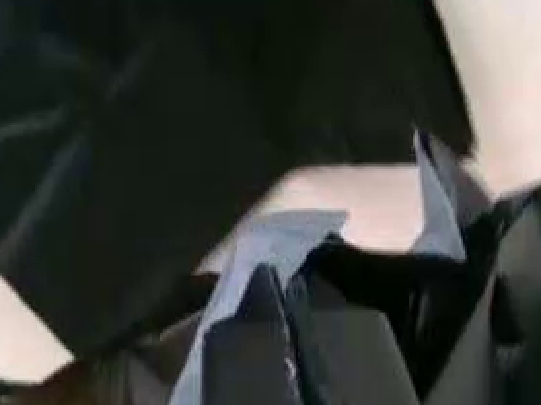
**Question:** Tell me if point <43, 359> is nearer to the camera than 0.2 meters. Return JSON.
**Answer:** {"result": false}

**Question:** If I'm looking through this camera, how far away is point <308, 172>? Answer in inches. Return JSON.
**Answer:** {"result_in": 17.4}

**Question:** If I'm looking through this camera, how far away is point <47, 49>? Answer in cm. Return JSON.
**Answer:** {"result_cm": 33.7}

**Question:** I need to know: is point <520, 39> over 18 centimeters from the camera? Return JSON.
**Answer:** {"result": true}

